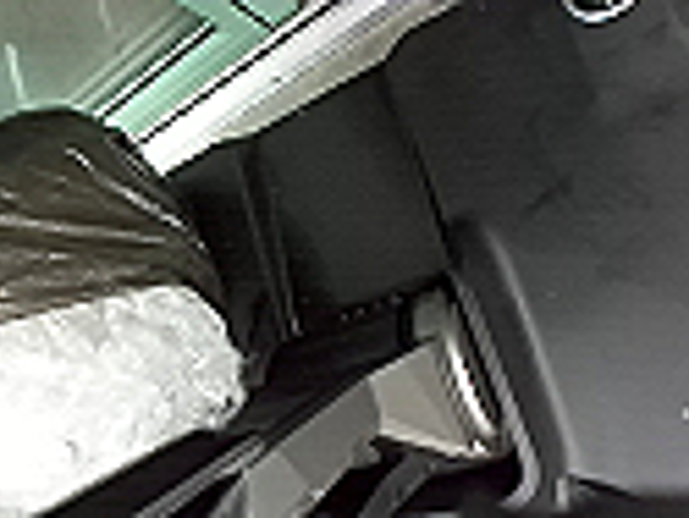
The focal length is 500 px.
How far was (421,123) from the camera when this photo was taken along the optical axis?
1.579 ft

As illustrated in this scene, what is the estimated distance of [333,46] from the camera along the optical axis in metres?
0.74

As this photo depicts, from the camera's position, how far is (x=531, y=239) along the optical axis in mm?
441

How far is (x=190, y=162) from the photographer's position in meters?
0.58

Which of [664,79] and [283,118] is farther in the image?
[283,118]

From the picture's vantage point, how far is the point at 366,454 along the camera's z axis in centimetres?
29.6

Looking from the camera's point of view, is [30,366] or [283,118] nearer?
[30,366]

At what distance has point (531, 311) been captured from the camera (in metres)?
0.44

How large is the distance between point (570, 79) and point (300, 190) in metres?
0.28

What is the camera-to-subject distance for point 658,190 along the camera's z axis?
409 millimetres

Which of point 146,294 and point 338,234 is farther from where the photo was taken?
point 338,234

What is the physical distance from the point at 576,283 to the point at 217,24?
1.939 ft

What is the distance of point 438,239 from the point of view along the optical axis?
0.47 meters

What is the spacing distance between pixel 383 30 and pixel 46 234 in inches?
21.91

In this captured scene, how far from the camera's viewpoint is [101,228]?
34.1cm

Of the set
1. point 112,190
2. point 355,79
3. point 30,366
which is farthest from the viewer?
point 355,79

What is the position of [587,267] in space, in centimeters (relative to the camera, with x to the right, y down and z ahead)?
(20.6, 0.7, 42.6)

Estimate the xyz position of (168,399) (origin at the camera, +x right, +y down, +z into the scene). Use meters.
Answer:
(-0.115, 0.092, 0.324)

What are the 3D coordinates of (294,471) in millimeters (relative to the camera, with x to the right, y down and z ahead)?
(-22, 93, 218)

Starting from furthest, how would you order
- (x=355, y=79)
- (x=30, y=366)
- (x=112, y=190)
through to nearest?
(x=355, y=79)
(x=112, y=190)
(x=30, y=366)

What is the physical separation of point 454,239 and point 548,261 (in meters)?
0.08

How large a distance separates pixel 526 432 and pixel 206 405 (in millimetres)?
255

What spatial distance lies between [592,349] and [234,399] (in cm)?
29.7
